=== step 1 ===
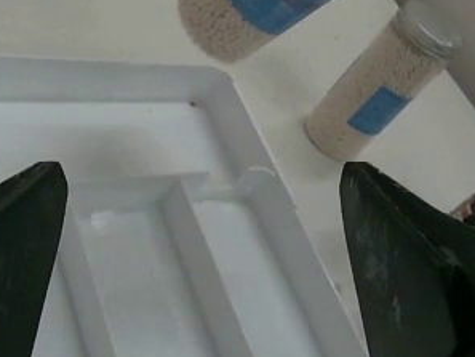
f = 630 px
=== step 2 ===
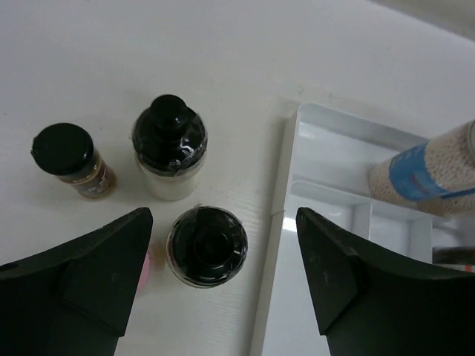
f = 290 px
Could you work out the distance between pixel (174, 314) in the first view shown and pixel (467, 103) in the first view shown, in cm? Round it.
55 cm

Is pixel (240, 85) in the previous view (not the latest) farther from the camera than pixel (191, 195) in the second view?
Yes

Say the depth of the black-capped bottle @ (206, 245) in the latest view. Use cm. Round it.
18 cm

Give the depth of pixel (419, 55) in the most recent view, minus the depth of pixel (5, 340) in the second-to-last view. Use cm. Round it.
34 cm

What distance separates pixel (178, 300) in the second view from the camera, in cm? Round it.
29 cm

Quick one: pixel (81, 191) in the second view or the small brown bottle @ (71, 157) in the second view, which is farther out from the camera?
Pixel (81, 191) in the second view

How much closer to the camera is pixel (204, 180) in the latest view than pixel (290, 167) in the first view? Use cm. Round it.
20 cm

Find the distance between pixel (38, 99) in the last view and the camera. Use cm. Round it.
32 cm

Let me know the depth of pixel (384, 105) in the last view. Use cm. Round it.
41 cm

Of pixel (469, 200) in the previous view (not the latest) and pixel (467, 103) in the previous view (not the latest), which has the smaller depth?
Pixel (469, 200) in the previous view (not the latest)

